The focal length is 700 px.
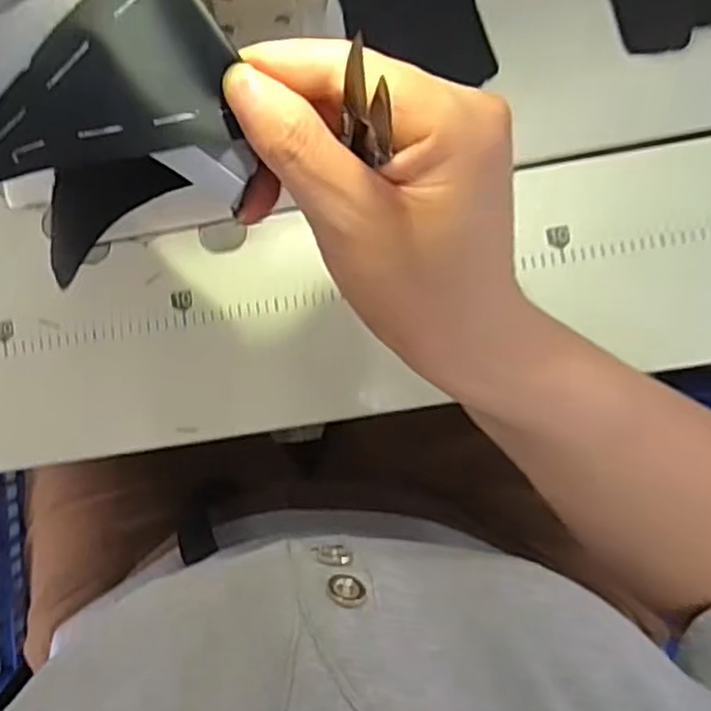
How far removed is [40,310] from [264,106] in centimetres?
21.7

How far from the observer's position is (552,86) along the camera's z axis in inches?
14.66

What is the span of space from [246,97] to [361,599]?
15.9cm

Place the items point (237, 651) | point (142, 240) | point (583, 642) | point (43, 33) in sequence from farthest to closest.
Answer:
point (142, 240), point (583, 642), point (237, 651), point (43, 33)

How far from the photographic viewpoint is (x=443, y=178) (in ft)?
0.65

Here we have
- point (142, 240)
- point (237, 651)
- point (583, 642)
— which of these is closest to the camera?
point (237, 651)

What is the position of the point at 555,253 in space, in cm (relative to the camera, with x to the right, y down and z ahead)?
(9.9, -5.5, 38.5)

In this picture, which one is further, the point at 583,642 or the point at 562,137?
the point at 562,137

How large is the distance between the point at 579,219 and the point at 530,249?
28 mm

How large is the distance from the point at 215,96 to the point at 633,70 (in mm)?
255

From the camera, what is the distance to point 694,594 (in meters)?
0.31

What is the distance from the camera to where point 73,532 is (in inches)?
19.46

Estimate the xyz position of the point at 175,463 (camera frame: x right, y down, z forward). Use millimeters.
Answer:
(-130, 75, 485)

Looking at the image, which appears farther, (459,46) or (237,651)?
(459,46)

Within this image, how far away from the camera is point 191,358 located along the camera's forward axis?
36.5 centimetres

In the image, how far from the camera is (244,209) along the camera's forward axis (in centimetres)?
22.8

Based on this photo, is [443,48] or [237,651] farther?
[443,48]

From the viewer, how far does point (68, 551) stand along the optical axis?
49.6cm

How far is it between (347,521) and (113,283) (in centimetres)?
20.3

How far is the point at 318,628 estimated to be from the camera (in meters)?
0.21

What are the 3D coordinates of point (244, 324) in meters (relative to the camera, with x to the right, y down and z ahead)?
(-0.062, -0.018, 0.368)

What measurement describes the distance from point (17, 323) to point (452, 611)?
0.858 ft

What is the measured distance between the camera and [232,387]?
36.6 cm
